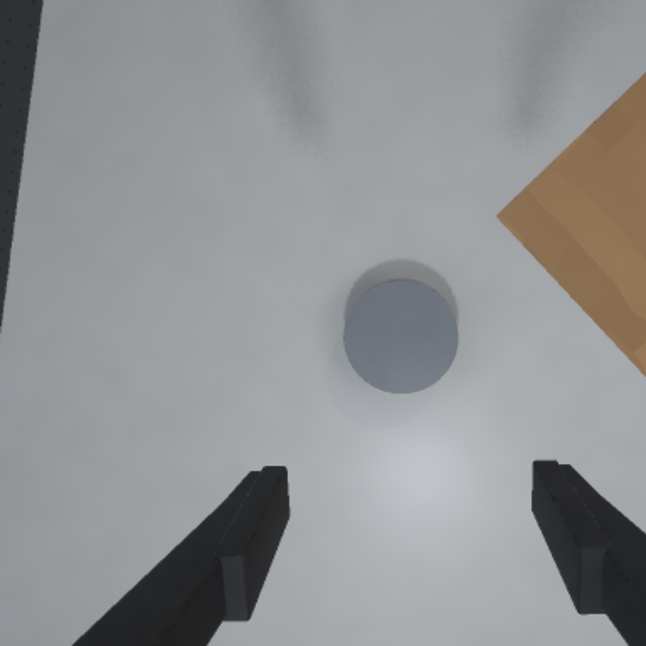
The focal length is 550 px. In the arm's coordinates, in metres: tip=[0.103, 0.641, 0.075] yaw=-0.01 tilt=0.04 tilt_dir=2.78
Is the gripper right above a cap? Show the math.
Cap: at (401, 337)
Going straight down, the gripper lands at: (416, 366)
Gap right in the image ≈ -0.007 m
Gap up in the image ≈ 0.015 m
Image right, in the arm's axes = (cos(yaw), sin(yaw)) = (cos(-0.01), sin(-0.01)) = (1.000, -0.010)
Image up, in the arm's axes = (-sin(yaw), cos(yaw)) = (0.010, 1.000)
Move = gap right × image right + gap up × image up = -0.007 × (1.000, -0.010) + 0.015 × (0.010, 1.000) = (-0.007, 0.015) m
Goal = tip + move = (0.103, 0.641) + (-0.007, 0.015) = (0.096, 0.656) m
Distance to move = √((-0.007)² + 0.015²) = 0.017 m
Lined up (within 0.02 m)? 0.017 < 0.02, so yes
